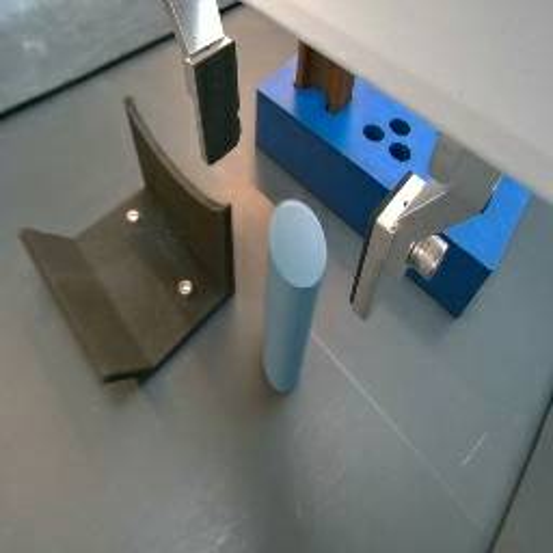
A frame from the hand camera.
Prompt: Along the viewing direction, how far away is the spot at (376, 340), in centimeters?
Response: 26.0

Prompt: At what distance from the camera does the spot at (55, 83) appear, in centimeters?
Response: 37.4

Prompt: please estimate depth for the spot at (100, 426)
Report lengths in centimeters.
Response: 22.3

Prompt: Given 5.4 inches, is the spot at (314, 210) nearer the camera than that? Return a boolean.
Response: false

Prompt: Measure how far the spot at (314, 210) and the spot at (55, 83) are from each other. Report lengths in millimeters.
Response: 310

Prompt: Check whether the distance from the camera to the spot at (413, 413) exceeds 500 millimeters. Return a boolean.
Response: false

